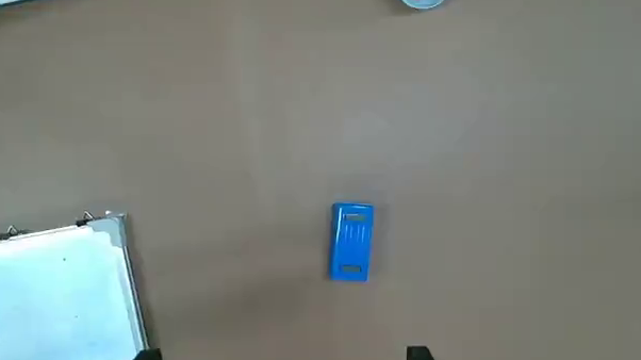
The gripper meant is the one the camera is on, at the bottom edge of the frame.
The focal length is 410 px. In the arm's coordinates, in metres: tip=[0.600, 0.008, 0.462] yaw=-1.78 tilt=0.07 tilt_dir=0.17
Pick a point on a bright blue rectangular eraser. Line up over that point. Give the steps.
Bright blue rectangular eraser: pixel (354, 218)
Where the gripper would land: (315, 227)
Offset right in the image ≈ 0.054 m
Offset up in the image ≈ 0.016 m
Image right, in the arm's axes = (cos(yaw), sin(yaw)) = (cos(-1.78), sin(-1.78)) = (-0.208, -0.978)
Image up, in the arm's axes = (-sin(yaw), cos(yaw)) = (0.978, -0.208)
Move = offset right × image right + offset up × image up = 0.054 × (-0.208, -0.978) + 0.016 × (0.978, -0.208) = (0.004, -0.056) m
Target = tip + move = (0.600, 0.008) + (0.004, -0.056) = (0.604, -0.048) m
Length of the move = √(0.004² + (-0.056)²) = 0.056 m
Lined up to begin with (within 0.02 m)? 0.056 ≥ 0.02, so no
